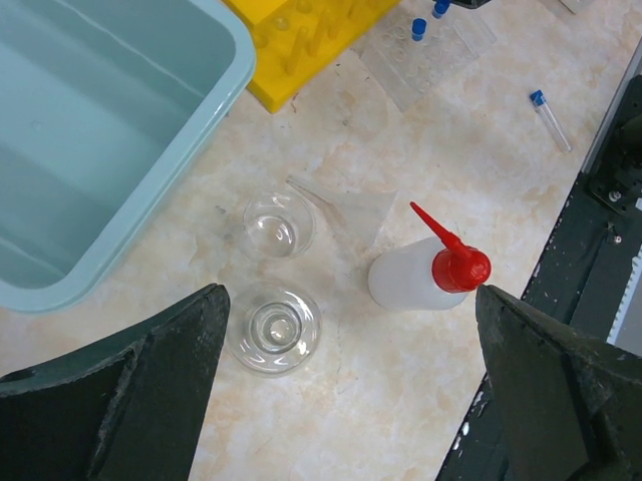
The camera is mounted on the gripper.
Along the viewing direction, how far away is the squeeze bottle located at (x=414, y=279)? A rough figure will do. 13 inches.
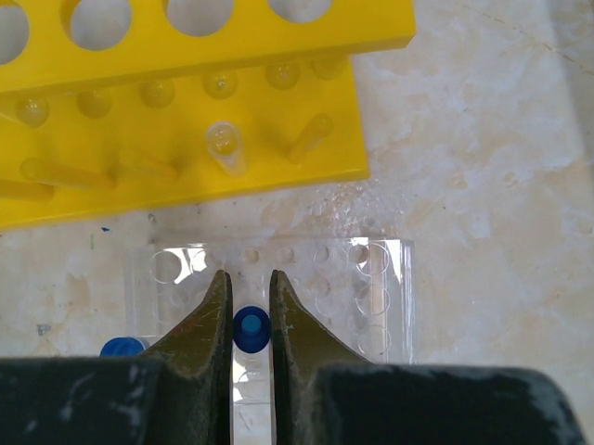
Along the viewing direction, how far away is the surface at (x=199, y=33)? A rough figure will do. 8 inches.
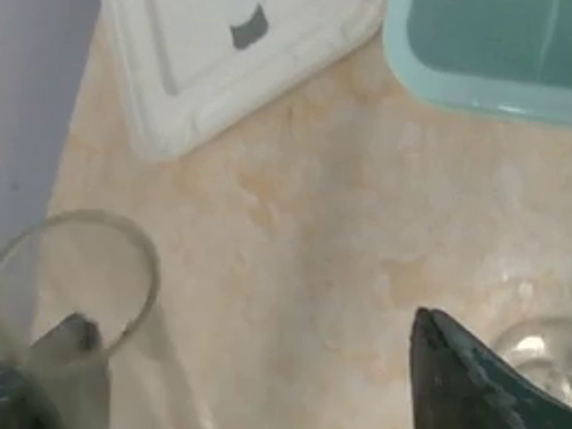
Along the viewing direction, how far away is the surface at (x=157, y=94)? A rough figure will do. 25 inches.
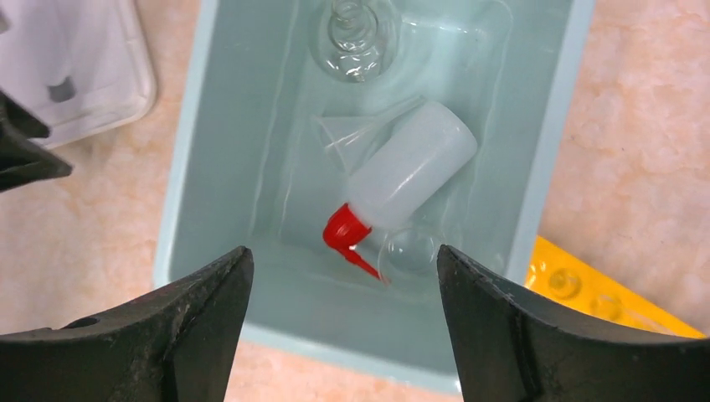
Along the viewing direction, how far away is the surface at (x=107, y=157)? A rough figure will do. 15 inches.
